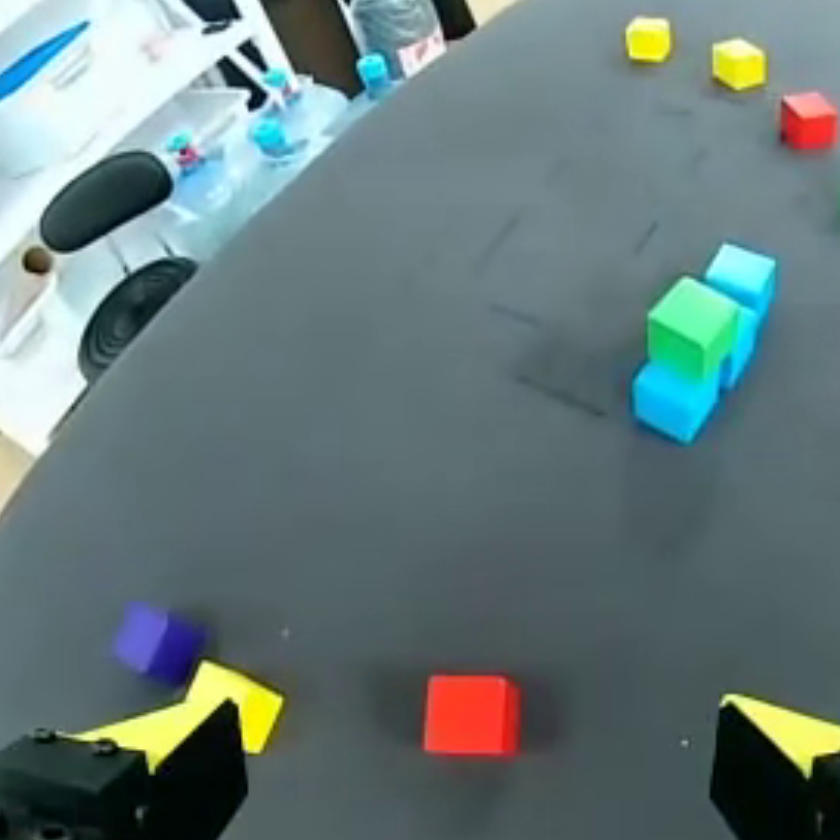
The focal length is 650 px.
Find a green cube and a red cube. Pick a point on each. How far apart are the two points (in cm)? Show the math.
Green cube: at (689, 327), depth ≈ 25.6 cm
Red cube: at (469, 708), depth ≈ 23.2 cm
Offset in the image plane ≈ 17.4 cm
Depth offset = 25.6 − 23.2 = 2.4 cm
Total distance = √(offset in the image plane² + depth offset²) = √(17.4² + 2.4²) = 17.6 cm
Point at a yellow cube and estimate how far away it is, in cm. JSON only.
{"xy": [739, 63], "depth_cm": 40.6}
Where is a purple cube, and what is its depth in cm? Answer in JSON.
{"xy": [159, 646], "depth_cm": 27.6}
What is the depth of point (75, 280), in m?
1.282
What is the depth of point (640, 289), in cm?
34.7
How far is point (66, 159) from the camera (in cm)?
111.6
